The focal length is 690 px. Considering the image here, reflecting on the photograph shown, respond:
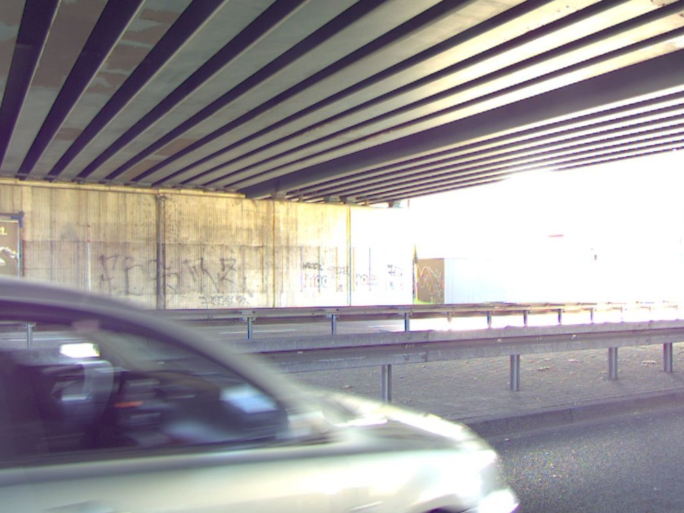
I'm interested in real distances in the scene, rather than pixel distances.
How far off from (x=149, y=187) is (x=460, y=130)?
41.8 feet

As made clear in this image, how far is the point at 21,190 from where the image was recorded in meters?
23.5

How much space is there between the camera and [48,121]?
2030 centimetres

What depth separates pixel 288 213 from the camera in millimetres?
30790

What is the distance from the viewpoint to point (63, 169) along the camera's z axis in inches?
941

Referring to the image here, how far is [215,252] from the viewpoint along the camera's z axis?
28519mm

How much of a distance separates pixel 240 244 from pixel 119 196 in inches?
225

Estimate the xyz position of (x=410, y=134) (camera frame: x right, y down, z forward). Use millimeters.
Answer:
(2083, -3731, 22591)

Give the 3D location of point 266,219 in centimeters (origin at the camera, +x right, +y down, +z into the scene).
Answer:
(-337, -157, 3019)

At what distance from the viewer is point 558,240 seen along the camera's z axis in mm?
76134

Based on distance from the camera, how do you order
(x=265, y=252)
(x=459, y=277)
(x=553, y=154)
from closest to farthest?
(x=553, y=154) < (x=265, y=252) < (x=459, y=277)

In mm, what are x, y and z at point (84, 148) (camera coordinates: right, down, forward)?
(-7894, -3194, 20224)

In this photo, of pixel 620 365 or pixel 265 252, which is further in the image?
pixel 265 252

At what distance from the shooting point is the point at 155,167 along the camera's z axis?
24284mm

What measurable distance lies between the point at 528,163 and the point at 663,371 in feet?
56.7

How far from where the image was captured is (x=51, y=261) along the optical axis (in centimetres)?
2406

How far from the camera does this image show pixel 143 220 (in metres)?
26.5

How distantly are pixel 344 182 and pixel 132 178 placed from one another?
9057 millimetres

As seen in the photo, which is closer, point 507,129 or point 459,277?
point 507,129

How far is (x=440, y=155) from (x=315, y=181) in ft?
23.1

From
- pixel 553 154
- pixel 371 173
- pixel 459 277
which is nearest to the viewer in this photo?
pixel 553 154

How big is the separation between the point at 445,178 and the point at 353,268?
5.96 metres

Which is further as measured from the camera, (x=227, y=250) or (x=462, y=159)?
(x=227, y=250)
